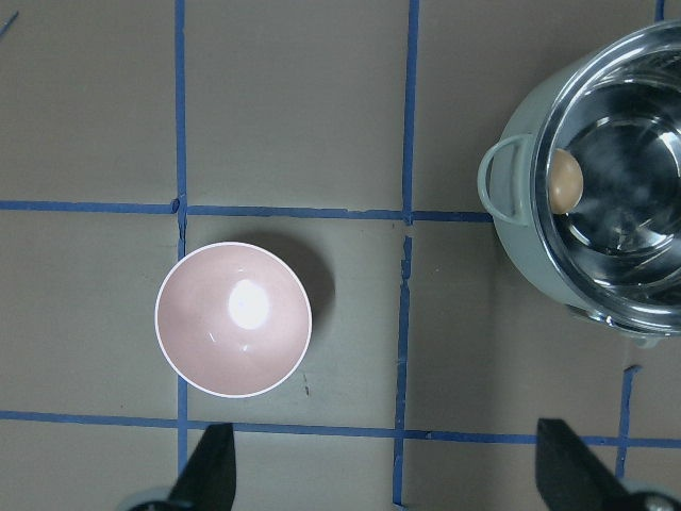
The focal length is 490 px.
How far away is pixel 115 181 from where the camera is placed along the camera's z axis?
0.53 metres

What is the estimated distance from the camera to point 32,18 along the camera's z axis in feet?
1.68

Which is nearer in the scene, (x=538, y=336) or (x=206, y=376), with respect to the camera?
(x=206, y=376)

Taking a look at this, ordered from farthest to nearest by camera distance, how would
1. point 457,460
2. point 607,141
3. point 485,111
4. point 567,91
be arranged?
point 457,460, point 485,111, point 607,141, point 567,91

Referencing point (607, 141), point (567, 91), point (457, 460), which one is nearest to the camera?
point (567, 91)

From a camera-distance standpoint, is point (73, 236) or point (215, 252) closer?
point (215, 252)

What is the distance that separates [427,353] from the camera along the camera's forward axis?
20.82 inches

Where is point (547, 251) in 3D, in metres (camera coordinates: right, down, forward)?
(0.158, -0.002, 0.384)

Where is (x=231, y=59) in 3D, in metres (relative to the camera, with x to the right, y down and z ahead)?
(-0.117, -0.202, 0.507)

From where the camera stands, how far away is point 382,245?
0.52m

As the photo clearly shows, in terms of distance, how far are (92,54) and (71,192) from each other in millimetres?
145

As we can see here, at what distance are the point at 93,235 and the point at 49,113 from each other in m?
0.14

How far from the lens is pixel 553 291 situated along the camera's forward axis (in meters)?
0.42

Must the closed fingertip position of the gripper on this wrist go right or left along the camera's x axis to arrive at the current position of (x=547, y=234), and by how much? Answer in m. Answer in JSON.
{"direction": "right", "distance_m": 0.145}

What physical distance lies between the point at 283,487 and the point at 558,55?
0.54m

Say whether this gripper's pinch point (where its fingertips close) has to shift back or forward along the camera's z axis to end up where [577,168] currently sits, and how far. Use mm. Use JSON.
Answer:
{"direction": "forward", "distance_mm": 271}

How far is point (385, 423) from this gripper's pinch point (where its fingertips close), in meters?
0.40

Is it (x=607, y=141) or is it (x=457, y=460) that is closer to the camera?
(x=607, y=141)

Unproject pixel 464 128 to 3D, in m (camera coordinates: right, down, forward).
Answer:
(0.122, -0.129, 0.504)

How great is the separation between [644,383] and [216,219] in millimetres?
488

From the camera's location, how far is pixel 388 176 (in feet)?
1.68

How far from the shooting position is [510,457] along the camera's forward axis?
0.54 metres

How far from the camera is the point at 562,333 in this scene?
521mm

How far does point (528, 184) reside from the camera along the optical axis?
1.259 ft

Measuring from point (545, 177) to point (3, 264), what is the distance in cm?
55.8

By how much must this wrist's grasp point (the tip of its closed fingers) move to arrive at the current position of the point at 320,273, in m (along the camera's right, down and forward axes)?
(-0.038, -0.039, 0.365)

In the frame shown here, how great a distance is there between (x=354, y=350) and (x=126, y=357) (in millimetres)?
253
